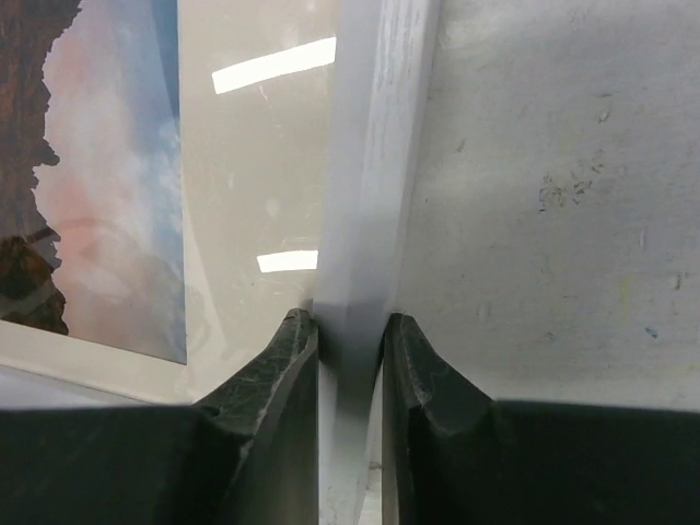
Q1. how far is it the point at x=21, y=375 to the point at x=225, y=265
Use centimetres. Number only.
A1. 11.3

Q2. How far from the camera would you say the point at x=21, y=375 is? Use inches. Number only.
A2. 7.8

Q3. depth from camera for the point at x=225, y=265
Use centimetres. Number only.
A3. 15.8

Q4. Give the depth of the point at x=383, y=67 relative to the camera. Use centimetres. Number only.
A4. 12.2

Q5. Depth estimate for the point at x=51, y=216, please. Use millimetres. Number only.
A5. 166

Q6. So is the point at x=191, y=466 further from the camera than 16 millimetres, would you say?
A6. Yes

